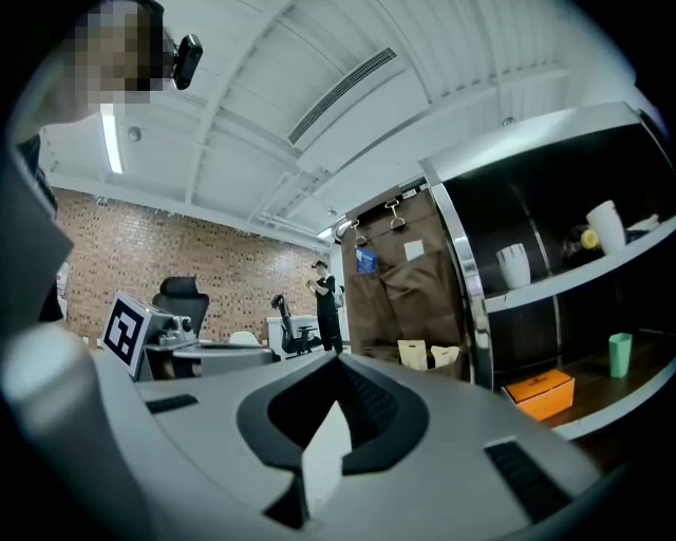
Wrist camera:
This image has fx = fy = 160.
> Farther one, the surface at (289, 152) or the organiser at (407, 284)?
the surface at (289, 152)
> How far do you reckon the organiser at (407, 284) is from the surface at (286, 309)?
2.24 metres
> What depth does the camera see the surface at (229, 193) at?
2.37 metres
